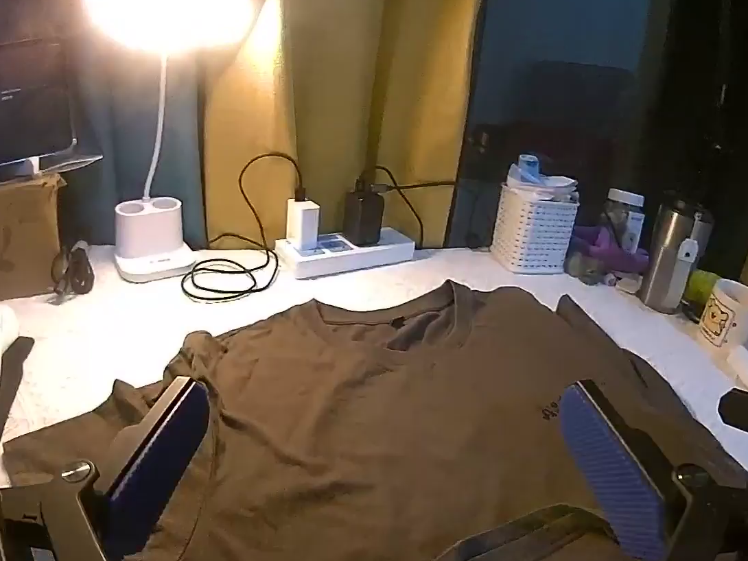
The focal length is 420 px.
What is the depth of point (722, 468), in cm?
24.0
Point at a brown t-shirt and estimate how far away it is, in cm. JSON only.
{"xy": [363, 443], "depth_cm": 28.6}
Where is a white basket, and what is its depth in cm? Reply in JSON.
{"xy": [531, 239], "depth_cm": 58.4}
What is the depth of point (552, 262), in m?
0.609
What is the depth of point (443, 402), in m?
0.339
